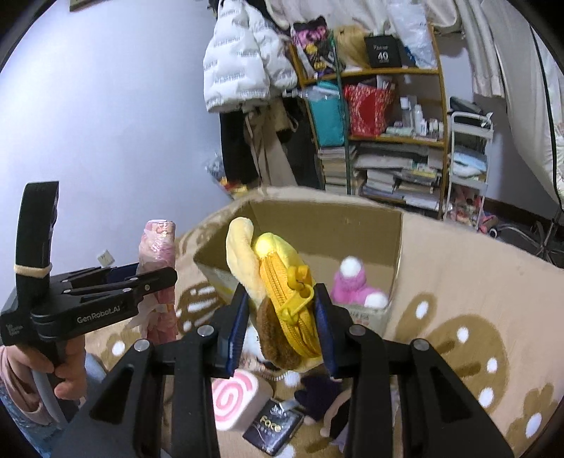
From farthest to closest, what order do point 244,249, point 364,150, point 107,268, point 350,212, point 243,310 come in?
point 364,150
point 350,212
point 107,268
point 244,249
point 243,310

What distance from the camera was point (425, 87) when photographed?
0.73 metres

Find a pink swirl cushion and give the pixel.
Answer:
(232, 398)

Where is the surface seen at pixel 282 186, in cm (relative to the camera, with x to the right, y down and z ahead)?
(0.5, -28.4, 128.0)

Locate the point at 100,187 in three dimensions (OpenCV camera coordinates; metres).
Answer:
(-1.006, -0.257, 0.880)

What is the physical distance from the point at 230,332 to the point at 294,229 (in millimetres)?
283

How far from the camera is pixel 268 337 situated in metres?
0.10

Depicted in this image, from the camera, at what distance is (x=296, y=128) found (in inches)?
45.95

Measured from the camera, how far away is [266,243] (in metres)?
0.12

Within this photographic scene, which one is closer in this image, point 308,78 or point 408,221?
point 408,221

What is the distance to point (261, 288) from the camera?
110 mm

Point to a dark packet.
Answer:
(273, 426)

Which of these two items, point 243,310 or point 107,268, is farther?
point 107,268

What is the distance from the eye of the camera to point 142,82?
829 millimetres

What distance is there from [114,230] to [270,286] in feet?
4.33

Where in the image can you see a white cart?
(468, 159)

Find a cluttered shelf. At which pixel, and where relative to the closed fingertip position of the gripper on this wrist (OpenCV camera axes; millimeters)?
(380, 134), offset (465, -504, 742)

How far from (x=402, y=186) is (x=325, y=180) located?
0.43 meters

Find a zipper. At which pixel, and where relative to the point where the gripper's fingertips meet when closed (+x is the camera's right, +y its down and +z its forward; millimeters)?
[282,292], offset (-1, -8, -25)

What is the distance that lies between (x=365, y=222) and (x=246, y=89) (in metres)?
0.81

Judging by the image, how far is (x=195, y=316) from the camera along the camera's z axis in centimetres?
33.7

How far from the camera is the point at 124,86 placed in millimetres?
761

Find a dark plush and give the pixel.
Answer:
(324, 391)
